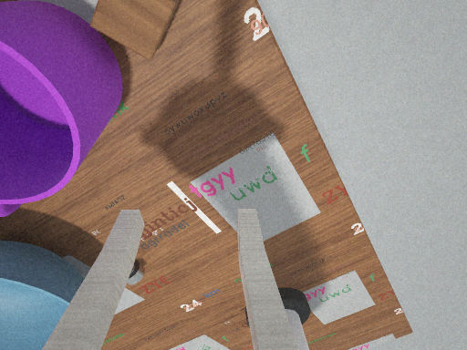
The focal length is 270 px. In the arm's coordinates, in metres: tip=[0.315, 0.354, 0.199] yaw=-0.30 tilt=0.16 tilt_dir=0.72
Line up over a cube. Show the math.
Cube: pixel (134, 23)
Where the gripper would land: (192, 127)
Gap right in the image: about -0.025 m
Gap up in the image: about 0.076 m
Image right, in the arm's axes = (cos(yaw), sin(yaw)) = (cos(-0.30), sin(-0.30)) = (0.955, -0.296)
Image up, in the arm's axes = (-sin(yaw), cos(yaw)) = (0.296, 0.955)
Move = gap right * image right + gap up * image up = -0.025 * (0.955, -0.296) + 0.076 * (0.296, 0.955) = (-0.001, 0.080) m
Target = tip + move = (0.315, 0.354) + (-0.001, 0.080) = (0.314, 0.434) m
Length of the move = sqrt((-0.001)^2 + 0.080^2) = 0.080 m
Lined up to begin with (within 0.02 m)? 0.080 >= 0.02, so no
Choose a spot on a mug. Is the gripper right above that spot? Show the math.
Mug: pixel (33, 108)
Where the gripper would land: (192, 127)
Gap right in the image: about -0.110 m
Gap up in the image: about 0.020 m
Image right, in the arm's axes = (cos(yaw), sin(yaw)) = (cos(-0.30), sin(-0.30)) = (0.955, -0.296)
Image up, in the arm's axes = (-sin(yaw), cos(yaw)) = (0.296, 0.955)
Move = gap right * image right + gap up * image up = -0.110 * (0.955, -0.296) + 0.020 * (0.296, 0.955) = (-0.099, 0.052) m
Target = tip + move = (0.315, 0.354) + (-0.099, 0.052) = (0.216, 0.406) m
Length of the move = sqrt((-0.099)^2 + 0.052^2) = 0.112 m
Lined up (within 0.02 m)? 0.112 >= 0.02, so no
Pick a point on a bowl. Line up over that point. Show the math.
Bowl: pixel (28, 305)
Where the gripper would land: (192, 127)
Gap right in the image: about -0.201 m
Gap up in the image: about -0.208 m
Image right, in the arm's axes = (cos(yaw), sin(yaw)) = (cos(-0.30), sin(-0.30)) = (0.955, -0.296)
Image up, in the arm's axes = (-sin(yaw), cos(yaw)) = (0.296, 0.955)
Move = gap right * image right + gap up * image up = -0.201 * (0.955, -0.296) + (-0.208) * (0.296, 0.955) = (-0.254, -0.139) m
Target = tip + move = (0.315, 0.354) + (-0.254, -0.139) = (0.061, 0.215) m
Length of the move = sqrt((-0.254)^2 + (-0.139)^2) = 0.290 m
Lined up to begin with (within 0.02 m)? 0.290 >= 0.02, so no
